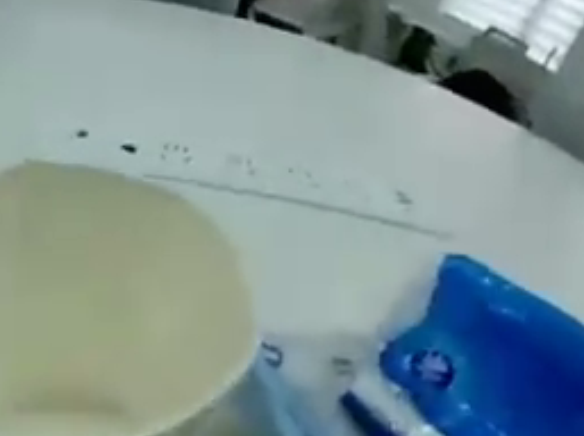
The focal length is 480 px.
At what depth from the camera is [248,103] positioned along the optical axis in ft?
1.254

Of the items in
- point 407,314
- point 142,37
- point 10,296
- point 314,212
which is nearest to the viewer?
point 10,296

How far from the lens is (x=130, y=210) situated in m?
0.118

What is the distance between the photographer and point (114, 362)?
12.8 cm

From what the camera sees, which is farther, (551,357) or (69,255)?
(551,357)

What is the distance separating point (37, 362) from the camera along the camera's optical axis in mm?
124

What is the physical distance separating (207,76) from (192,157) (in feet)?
0.486

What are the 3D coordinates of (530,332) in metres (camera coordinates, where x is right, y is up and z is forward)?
(0.104, -0.047, 0.186)

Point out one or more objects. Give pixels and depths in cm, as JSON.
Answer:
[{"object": "white table", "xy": [298, 110], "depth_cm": 39.8}, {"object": "paper cup", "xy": [71, 348], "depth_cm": 12.7}, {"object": "tissue pack", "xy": [526, 428], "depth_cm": 16.5}]

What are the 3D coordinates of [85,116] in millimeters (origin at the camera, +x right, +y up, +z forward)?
(-141, 74, 305)

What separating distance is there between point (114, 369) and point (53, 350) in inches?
0.78

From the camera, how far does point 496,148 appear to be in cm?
49.3

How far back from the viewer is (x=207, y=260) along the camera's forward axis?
4.24 inches

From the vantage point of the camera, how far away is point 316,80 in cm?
47.9

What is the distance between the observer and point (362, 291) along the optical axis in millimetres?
235

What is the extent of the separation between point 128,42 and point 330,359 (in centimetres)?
39.4

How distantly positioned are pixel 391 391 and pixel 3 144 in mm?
261

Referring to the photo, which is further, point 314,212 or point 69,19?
point 69,19
